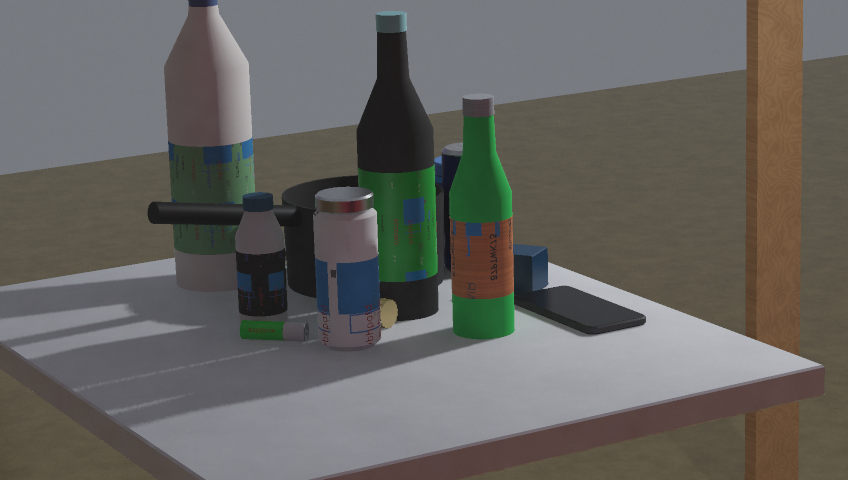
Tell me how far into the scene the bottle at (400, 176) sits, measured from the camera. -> 2.24 m
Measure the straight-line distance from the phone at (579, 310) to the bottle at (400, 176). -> 0.22 m
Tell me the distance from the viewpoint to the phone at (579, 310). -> 2.26 m
